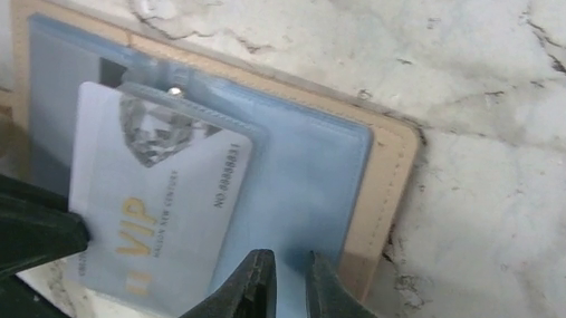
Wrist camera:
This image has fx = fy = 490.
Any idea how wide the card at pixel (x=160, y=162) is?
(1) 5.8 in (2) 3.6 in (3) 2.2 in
(3) 2.2 in
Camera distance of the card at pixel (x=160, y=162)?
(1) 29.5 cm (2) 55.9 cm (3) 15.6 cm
(3) 15.6 cm
